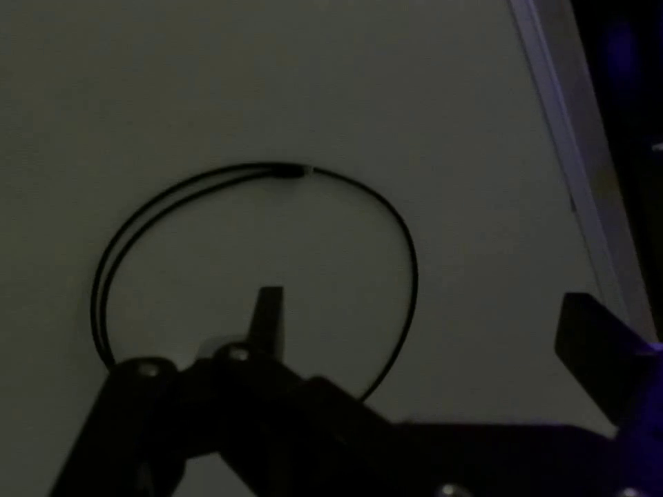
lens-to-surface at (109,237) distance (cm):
33.1
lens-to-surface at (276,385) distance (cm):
9.9
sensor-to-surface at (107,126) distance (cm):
31.7
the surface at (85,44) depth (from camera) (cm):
30.6
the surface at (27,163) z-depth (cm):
31.1
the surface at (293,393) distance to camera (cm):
9.4
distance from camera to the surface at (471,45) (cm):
35.5
